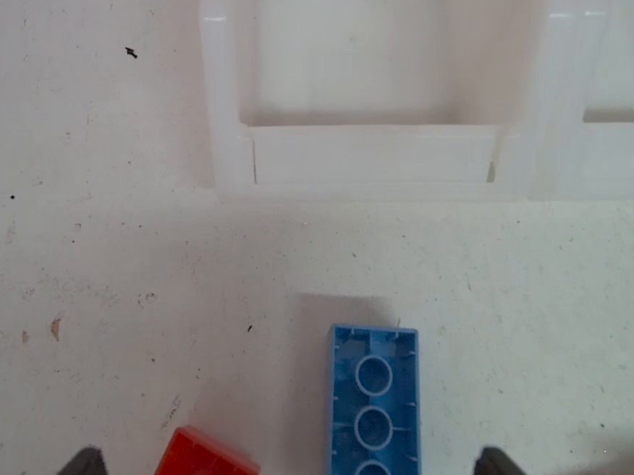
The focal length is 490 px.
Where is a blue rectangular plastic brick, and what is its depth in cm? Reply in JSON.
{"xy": [373, 447], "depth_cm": 16.8}
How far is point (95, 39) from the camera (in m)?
0.247
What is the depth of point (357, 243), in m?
0.212
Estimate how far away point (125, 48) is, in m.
0.245
